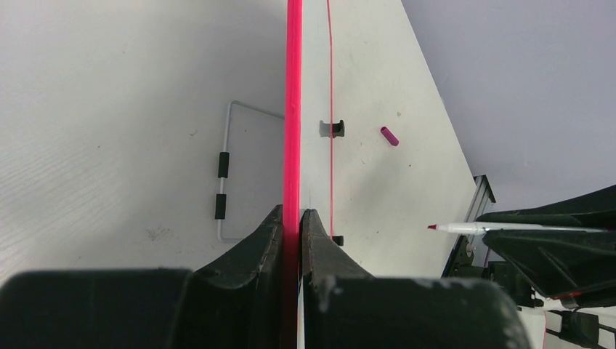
Query: quick check: the point at [89, 210] or the point at [607, 182] closer to cam?
Result: The point at [89, 210]
Query: Could you estimate how far the point at [54, 239] is from the camera in millimeters?
Result: Approximately 236 millimeters
Query: Measure how much further back the point at [494, 82] is relative to the point at [343, 114]. (Unit: millimeters)
Result: Approximately 187 millimeters
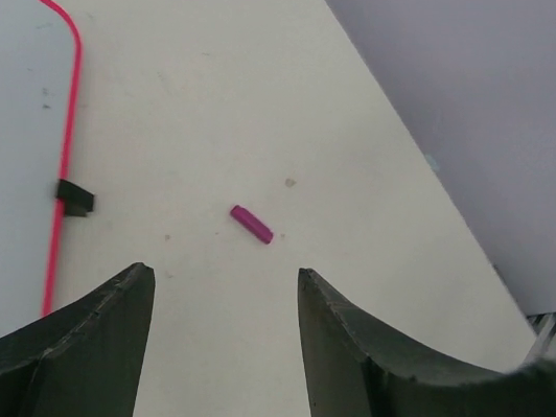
Query: quick check: the point at [122, 298] or the point at [464, 318] closer to cam?
Result: The point at [122, 298]
Query: Could you estimate how far the point at [352, 78] is from the camera in millimeters?
Result: Approximately 506 millimeters
Query: Measure how much further back the point at [513, 303] is relative to the point at [413, 348]. (Unit: millimeters)
Result: Approximately 463 millimeters
